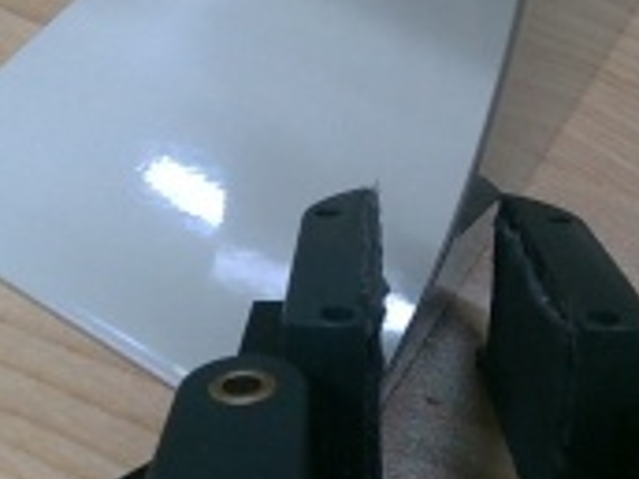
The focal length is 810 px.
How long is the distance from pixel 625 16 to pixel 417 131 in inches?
1.72

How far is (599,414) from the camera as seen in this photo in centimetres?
7.0

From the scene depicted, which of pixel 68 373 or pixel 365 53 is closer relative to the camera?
pixel 68 373

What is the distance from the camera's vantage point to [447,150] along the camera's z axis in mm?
128

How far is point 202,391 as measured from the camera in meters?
0.068

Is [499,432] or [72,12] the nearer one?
[499,432]

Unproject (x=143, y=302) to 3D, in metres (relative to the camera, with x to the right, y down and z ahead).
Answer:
(-0.025, 0.009, 0.117)

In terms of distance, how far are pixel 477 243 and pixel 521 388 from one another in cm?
3.5

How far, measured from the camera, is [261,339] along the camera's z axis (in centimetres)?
8.1

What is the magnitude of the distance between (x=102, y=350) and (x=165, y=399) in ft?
0.039

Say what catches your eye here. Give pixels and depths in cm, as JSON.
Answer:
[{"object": "glossy foot plate", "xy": [235, 72], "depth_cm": 13.8}]

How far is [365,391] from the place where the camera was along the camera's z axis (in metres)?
0.073

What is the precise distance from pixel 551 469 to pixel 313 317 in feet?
0.086

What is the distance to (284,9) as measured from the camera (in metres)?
0.145

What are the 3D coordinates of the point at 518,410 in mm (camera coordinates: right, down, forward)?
(21, 18, 83)

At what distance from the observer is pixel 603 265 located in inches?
3.06

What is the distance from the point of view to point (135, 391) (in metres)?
0.111
